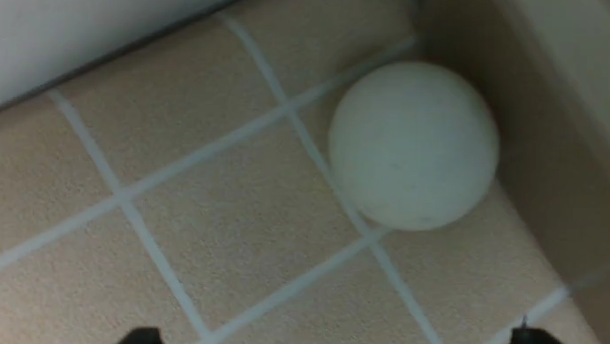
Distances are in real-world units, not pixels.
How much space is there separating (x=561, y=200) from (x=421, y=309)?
4.5cm

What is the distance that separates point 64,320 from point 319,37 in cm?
9.8

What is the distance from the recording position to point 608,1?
0.240 meters

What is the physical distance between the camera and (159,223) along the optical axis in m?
0.194

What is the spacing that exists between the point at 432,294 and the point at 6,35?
11.9cm

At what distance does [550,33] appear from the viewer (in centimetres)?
14.4

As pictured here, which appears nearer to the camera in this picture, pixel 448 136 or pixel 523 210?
pixel 448 136

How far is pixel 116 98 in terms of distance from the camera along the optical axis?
0.200m

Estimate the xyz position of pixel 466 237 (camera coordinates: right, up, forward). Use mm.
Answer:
(43, -18, 212)

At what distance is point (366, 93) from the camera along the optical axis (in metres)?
0.197

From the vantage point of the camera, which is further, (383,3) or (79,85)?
(383,3)

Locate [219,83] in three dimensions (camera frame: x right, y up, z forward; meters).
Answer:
(-0.022, 0.023, 0.208)

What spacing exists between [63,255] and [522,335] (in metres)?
0.115

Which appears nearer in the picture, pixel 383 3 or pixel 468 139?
pixel 468 139

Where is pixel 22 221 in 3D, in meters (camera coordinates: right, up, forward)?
(-0.066, -0.012, 0.187)

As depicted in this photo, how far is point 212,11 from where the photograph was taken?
221 mm

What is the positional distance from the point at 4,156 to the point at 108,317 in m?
0.045

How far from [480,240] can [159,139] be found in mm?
88

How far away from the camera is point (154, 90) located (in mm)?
203

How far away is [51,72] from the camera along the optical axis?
0.655 feet

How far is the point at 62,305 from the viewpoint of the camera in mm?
184
